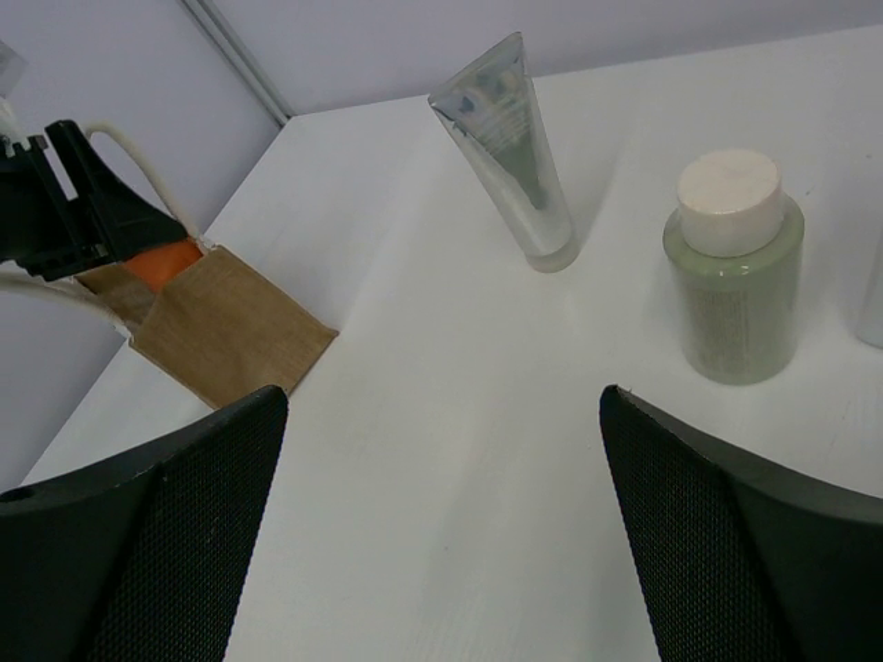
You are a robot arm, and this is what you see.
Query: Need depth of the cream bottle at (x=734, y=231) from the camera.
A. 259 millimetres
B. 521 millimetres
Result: A
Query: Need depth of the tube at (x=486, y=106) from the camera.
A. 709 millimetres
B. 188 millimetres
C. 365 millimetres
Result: C
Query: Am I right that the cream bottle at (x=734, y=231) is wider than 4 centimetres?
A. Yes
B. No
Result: A
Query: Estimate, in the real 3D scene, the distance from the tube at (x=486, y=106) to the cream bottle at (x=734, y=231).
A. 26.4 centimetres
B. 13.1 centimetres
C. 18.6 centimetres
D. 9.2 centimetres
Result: C
